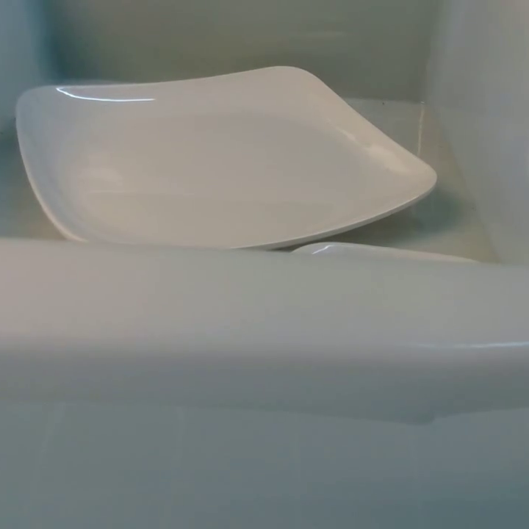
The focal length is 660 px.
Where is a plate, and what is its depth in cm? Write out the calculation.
Location: (234, 160)
Edge pixels: (29, 178), (400, 146)
Apparent size = sqrt((400 - 29)^2 + (178 - 146)^2) = 372 px
Physical size: about 25.1 cm
Depth = focal length * physical size / apparent size = 660 * 25.1 / 372 = 44.5 cm
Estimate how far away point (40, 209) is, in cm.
40.2
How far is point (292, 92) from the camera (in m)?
0.558
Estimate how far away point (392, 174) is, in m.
0.474
